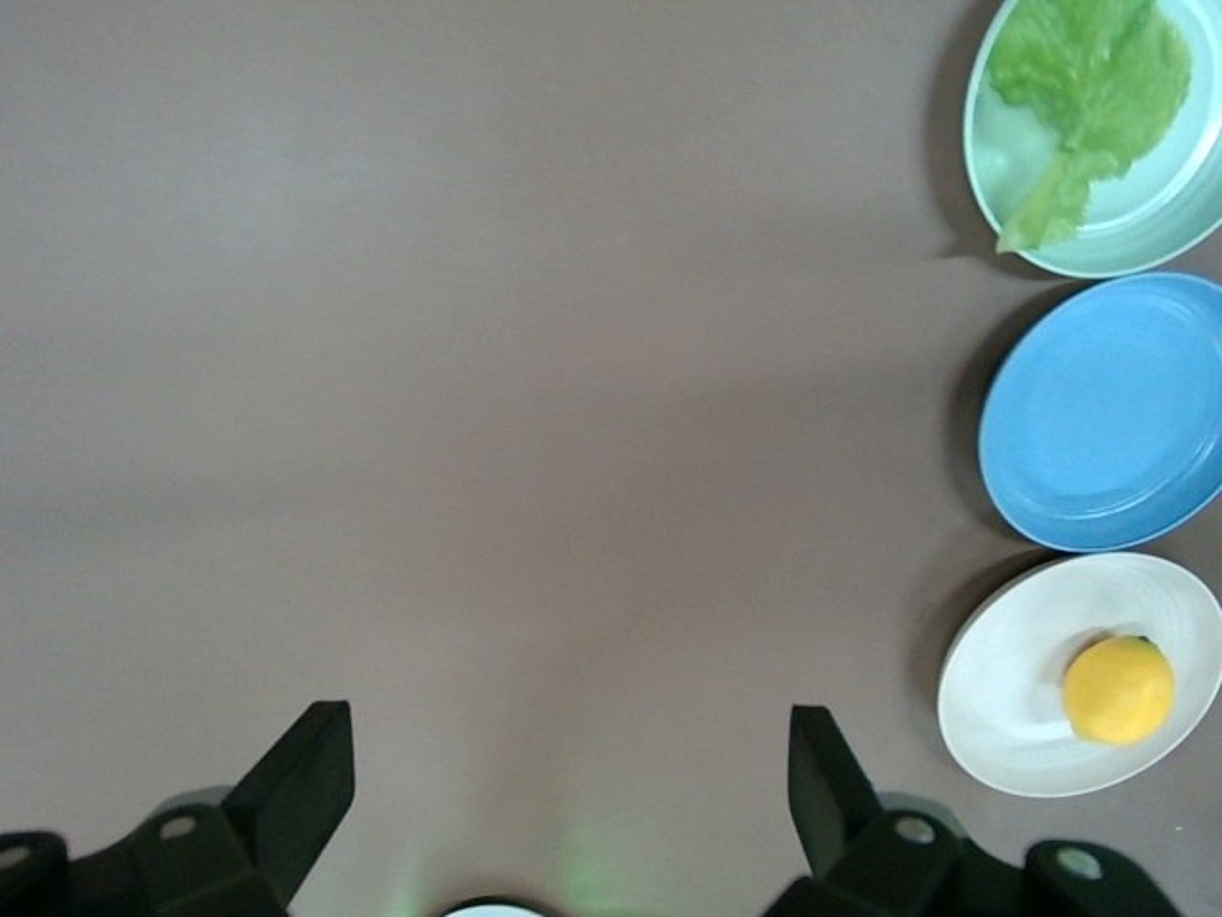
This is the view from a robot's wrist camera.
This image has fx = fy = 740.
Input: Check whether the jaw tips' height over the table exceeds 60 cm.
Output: no
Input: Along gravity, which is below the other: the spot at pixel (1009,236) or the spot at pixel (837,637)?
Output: the spot at pixel (837,637)
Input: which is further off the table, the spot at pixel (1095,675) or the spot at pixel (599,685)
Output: the spot at pixel (1095,675)
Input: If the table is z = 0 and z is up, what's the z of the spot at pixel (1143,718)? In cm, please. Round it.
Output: 7 cm
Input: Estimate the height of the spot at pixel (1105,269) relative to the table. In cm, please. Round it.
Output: 2 cm
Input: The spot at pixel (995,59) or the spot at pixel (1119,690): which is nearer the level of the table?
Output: the spot at pixel (995,59)
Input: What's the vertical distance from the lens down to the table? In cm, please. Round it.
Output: 49 cm
